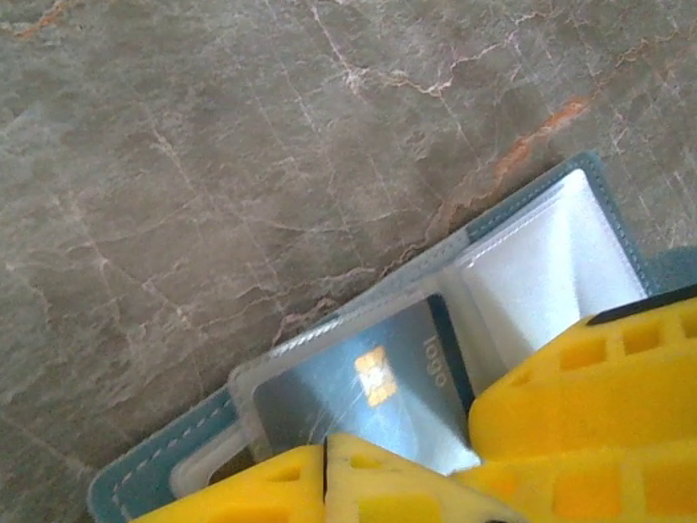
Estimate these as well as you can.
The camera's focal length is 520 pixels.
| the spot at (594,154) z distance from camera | 174 millimetres |
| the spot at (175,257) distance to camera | 102 millimetres |
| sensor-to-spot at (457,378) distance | 125 millimetres |
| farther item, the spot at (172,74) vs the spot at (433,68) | the spot at (433,68) |
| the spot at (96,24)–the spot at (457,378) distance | 109 millimetres |
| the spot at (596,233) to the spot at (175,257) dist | 130 millimetres |
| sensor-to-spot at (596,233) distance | 167 millimetres |
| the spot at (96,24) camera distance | 101 millimetres |
